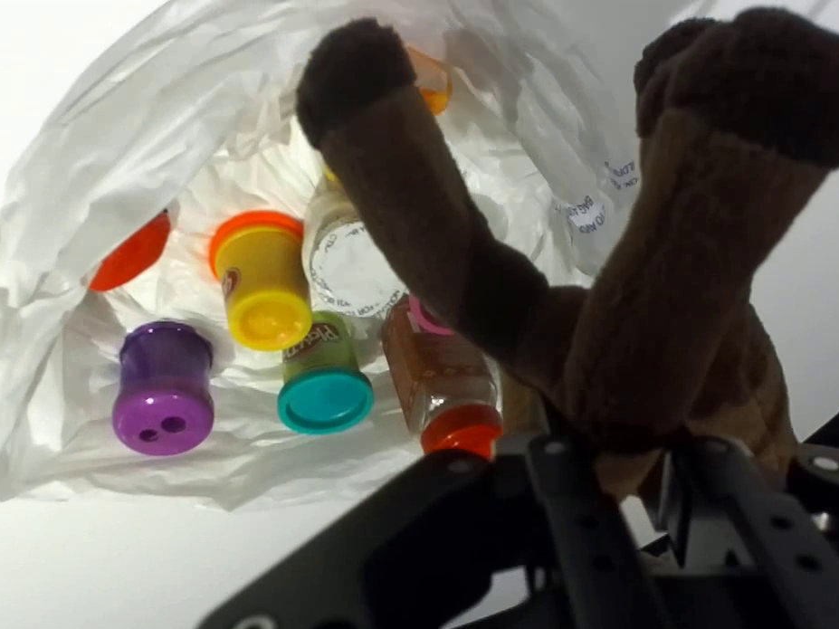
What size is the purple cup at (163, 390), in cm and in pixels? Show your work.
Actual span ~ 7.0 cm
Edge pixels: (163, 320), (163, 455)
Apparent span = 455 - 320 = 135 px
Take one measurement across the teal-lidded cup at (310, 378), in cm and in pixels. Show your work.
Actual span ~ 4.3 cm
Edge pixels: (279, 392), (356, 360)
Apparent span = sqrt((356 - 279)**2 + (392 - 360)**2) = 83 px
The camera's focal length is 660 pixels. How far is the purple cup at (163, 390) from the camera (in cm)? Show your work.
Depth = focal length * actual span / apparent span = 660 * 7.0 / 135 = 34.2 cm
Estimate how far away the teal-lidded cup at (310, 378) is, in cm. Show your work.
Depth = focal length * actual span / apparent span = 660 * 4.3 / 83 = 34.2 cm
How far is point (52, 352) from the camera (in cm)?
28.8
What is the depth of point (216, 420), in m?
0.365
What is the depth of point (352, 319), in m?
0.386
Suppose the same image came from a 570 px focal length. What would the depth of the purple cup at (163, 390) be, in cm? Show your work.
Depth = focal length * actual span / apparent span = 570 * 7.0 / 135 = 29.6 cm
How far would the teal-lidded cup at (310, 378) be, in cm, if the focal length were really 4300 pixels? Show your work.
Depth = focal length * actual span / apparent span = 4300 * 4.3 / 83 = 222.8 cm
